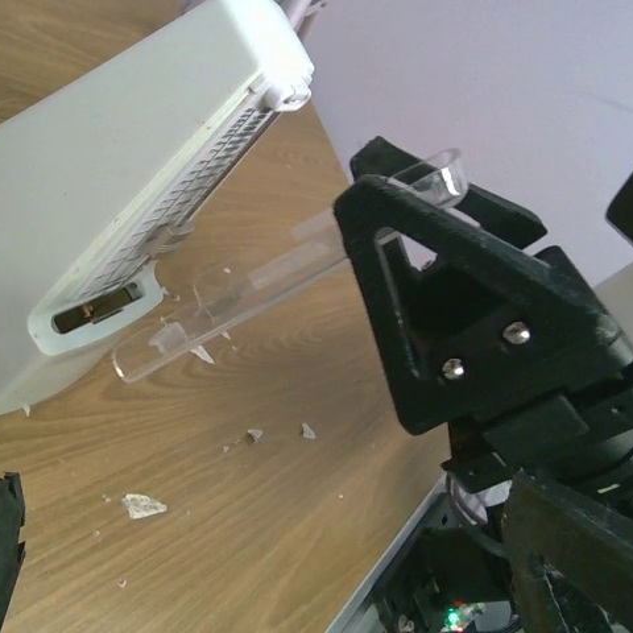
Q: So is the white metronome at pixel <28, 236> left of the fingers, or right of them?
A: Left.
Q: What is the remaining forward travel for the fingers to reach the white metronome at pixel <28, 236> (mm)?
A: 114 millimeters.
